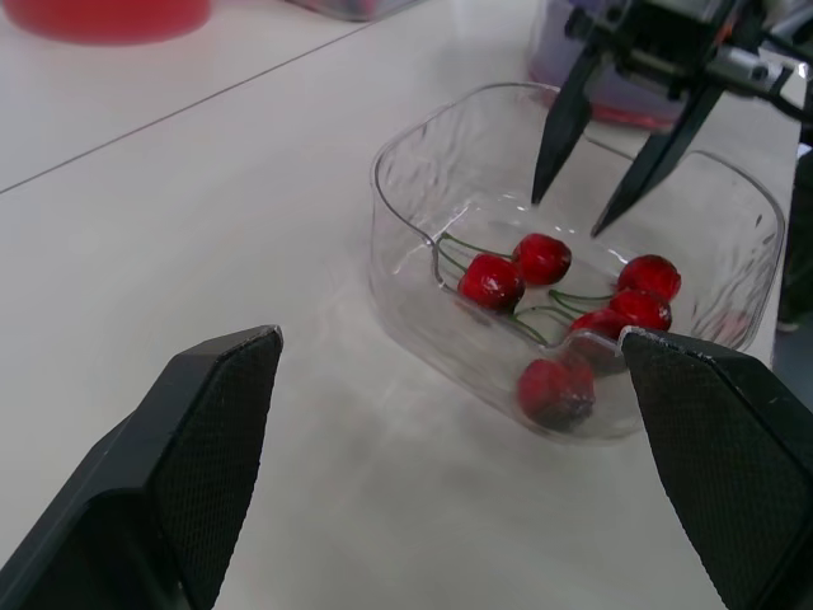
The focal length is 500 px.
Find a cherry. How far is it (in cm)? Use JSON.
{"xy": [543, 257], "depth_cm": 26.2}
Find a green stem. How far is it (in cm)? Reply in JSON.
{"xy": [445, 235], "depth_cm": 29.3}
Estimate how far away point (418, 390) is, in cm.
22.4
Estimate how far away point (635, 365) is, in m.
0.097
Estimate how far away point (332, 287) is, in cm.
25.6
